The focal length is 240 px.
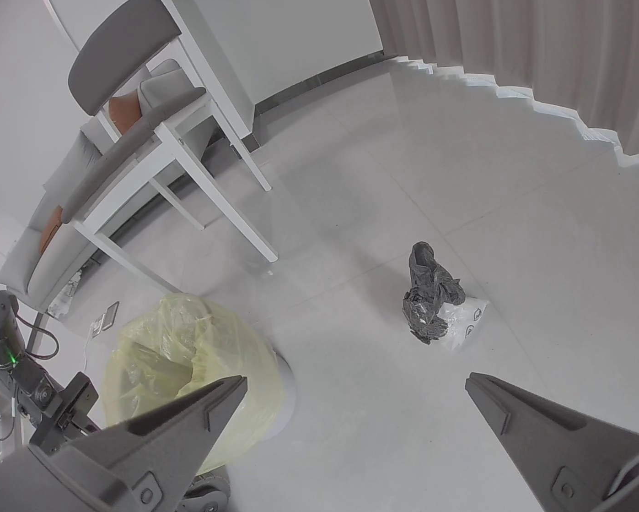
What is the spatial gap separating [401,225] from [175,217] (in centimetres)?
123.5

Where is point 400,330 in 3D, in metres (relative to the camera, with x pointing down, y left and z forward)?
(0.145, -0.155, 0.428)

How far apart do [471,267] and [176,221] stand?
4.437ft

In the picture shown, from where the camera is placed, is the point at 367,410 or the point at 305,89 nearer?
the point at 367,410

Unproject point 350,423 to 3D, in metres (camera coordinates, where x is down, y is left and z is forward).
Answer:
(0.301, -0.048, 0.369)

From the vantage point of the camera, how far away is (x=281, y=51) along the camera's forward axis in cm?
145.4

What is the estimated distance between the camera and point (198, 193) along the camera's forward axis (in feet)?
4.206

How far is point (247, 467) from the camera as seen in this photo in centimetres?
38.5

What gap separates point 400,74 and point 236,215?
4.883 feet

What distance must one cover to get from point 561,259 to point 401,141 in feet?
2.148

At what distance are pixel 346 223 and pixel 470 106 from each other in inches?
30.56

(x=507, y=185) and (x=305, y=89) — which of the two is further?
(x=305, y=89)

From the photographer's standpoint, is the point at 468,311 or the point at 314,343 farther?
the point at 314,343

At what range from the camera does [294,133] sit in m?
1.228

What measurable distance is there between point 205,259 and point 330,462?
76.5cm

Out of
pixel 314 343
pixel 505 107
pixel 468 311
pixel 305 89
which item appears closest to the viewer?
pixel 468 311

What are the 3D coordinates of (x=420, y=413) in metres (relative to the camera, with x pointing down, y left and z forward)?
(0.267, -0.163, 0.328)

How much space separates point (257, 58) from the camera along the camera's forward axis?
1.455 meters

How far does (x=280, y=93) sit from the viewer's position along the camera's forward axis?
1.694 metres

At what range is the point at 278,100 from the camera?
173.2 centimetres

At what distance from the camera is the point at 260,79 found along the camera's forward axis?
1572 mm

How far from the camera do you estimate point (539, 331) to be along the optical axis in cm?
30.0

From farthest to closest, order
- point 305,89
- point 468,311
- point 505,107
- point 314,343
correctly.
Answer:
point 305,89 → point 505,107 → point 314,343 → point 468,311
